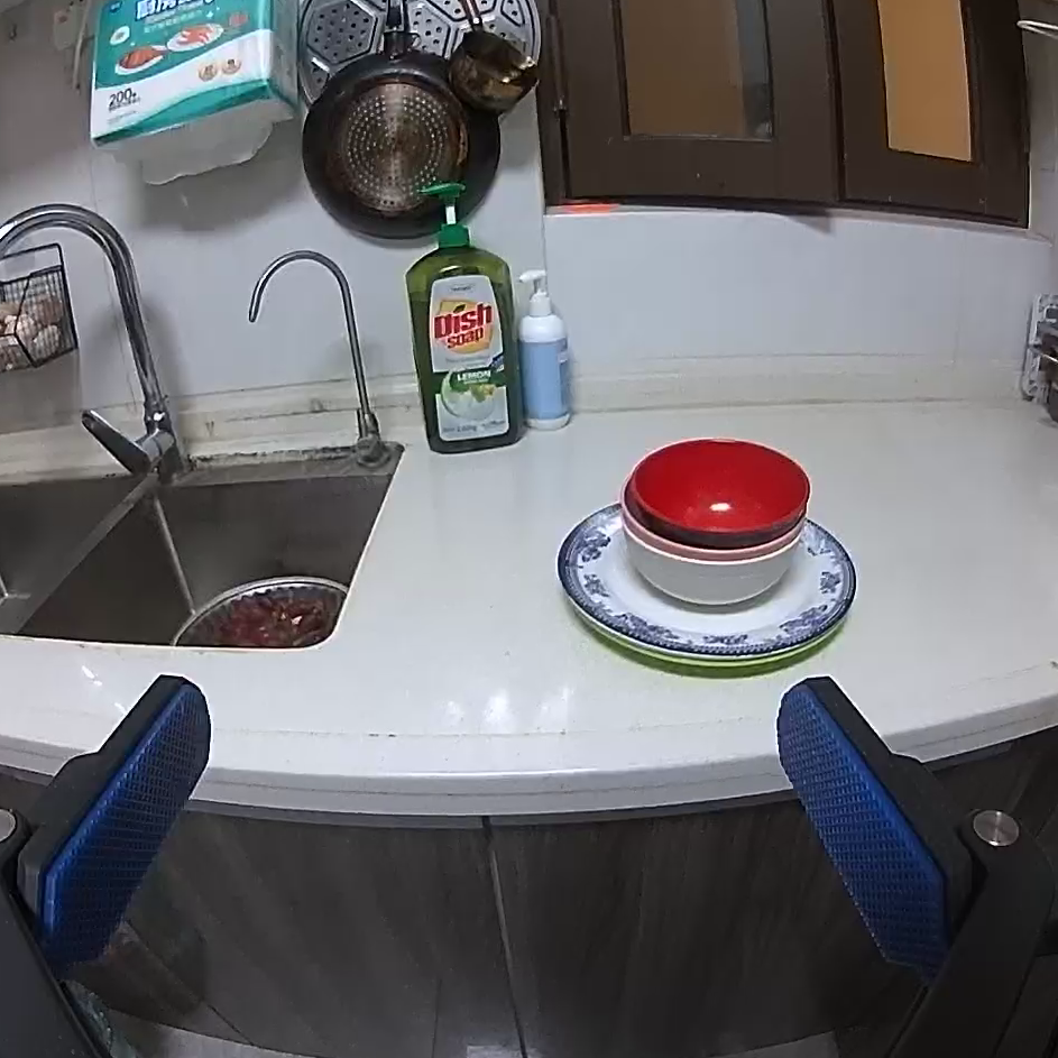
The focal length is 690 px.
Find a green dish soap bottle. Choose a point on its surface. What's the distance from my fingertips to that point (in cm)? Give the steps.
Where the fingertips would meet: at (492, 665), depth: about 13.1 cm
Green dish soap bottle: at (460, 292), depth: about 68.5 cm
Forward = object depth - fingertip depth = 68.5 - 13.1 = 55.4 cm
Right of the fingertips: about -3.4 cm
Down from the fingertips: about -23.1 cm
Total distance = sqrt(forward^2 + right^2 + down^2) = sqrt(55.4^2 + (-3.4)^2 + (-23.1)^2) = 60.1 cm
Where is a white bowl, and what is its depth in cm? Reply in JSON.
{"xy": [698, 581], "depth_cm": 41.6}
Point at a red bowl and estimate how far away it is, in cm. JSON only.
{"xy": [704, 495], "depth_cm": 48.2}
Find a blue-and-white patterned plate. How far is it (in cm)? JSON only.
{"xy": [604, 586], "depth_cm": 47.3}
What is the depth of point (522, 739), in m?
0.377
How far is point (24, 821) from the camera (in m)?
0.064
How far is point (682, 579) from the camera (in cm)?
42.2
